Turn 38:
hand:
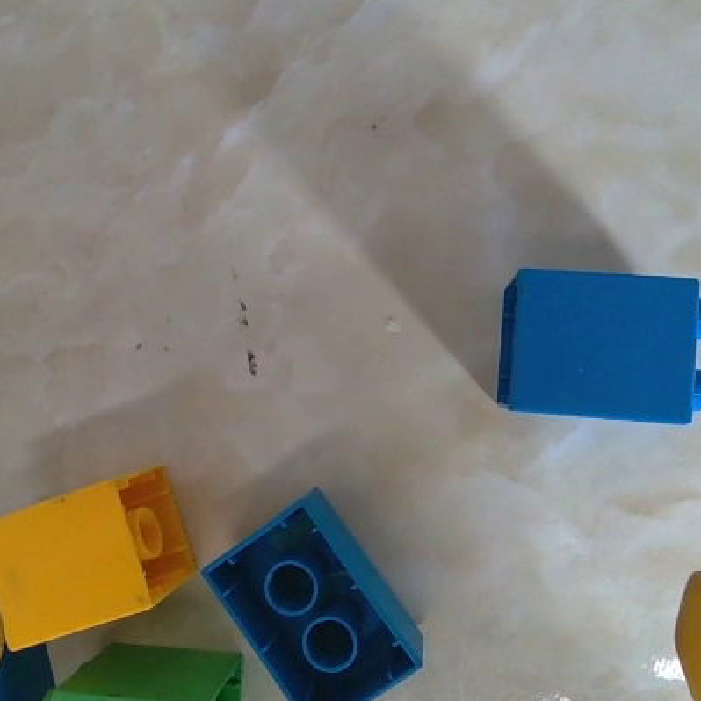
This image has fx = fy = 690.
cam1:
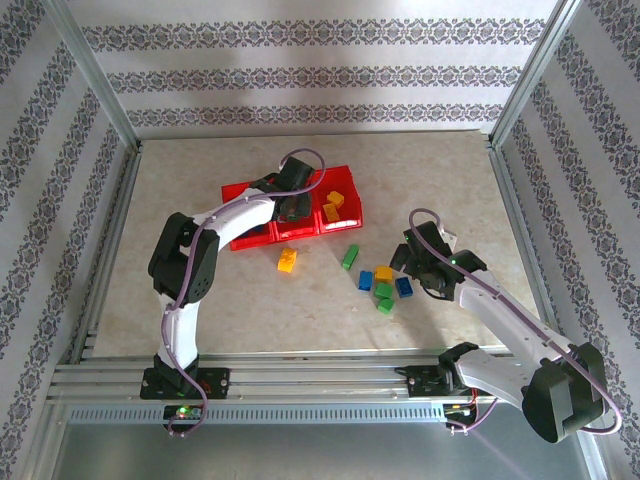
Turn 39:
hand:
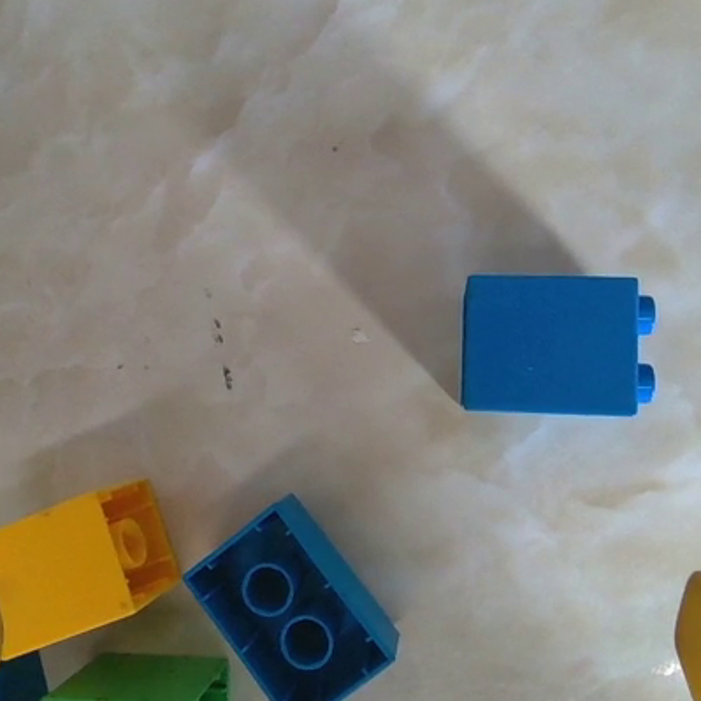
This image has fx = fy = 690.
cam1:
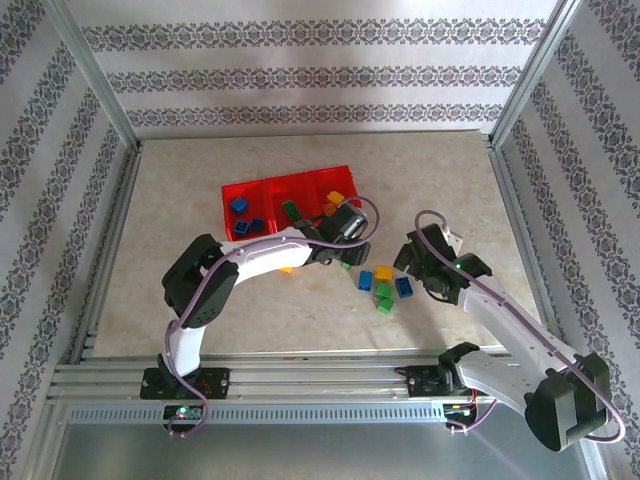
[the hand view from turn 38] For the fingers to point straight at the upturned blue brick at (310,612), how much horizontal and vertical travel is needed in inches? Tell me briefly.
Adjust 0.3 inches left and 2.3 inches down.
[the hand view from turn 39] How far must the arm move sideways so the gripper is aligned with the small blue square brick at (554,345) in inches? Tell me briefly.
Probably 1.9 inches right.
